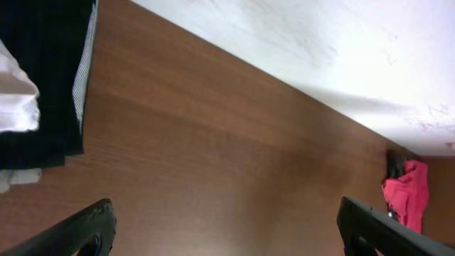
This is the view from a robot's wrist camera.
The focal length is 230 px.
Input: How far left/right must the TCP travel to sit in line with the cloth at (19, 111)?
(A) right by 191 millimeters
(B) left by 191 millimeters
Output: B
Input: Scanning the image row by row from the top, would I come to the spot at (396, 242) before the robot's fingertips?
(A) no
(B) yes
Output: A
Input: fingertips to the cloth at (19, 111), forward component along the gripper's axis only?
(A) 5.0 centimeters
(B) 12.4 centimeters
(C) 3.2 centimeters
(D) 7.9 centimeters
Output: B
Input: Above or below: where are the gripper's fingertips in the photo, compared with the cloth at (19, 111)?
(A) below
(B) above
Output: A
